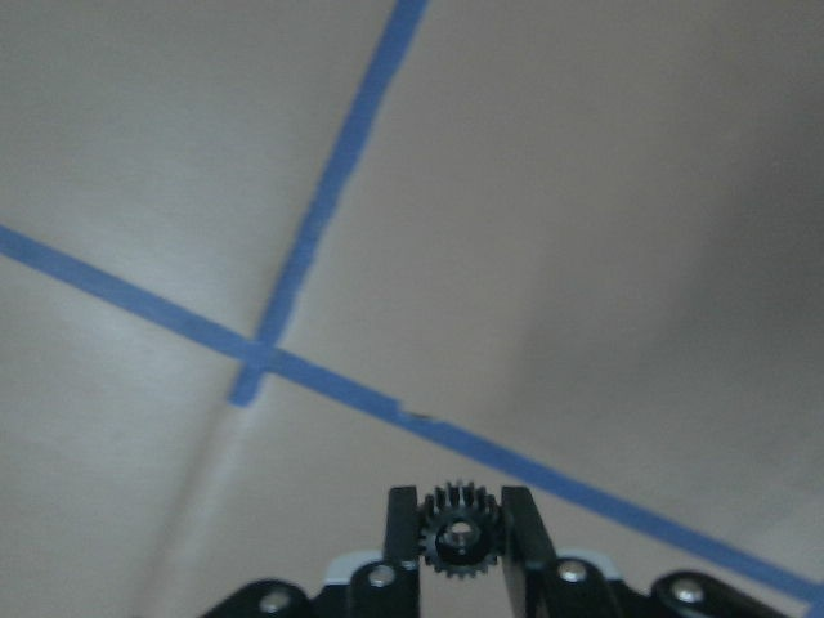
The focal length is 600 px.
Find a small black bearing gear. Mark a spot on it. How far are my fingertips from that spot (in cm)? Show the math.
Where the fingertips would meet: at (458, 524), depth: about 16.0 cm
Small black bearing gear: at (461, 528), depth: about 14.1 cm
Ahead = object depth - fingertip depth = 14.1 - 16.0 = -1.9 cm
Right of the fingertips: about -0.1 cm
Down from the fingertips: about -0.6 cm
Distance = sqrt(ahead^2 + right^2 + down^2) = sqrt((-1.9)^2 + (-0.1)^2 + (-0.6)^2) = 2.0 cm
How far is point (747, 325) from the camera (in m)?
0.221
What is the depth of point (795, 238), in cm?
21.5
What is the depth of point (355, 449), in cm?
22.9
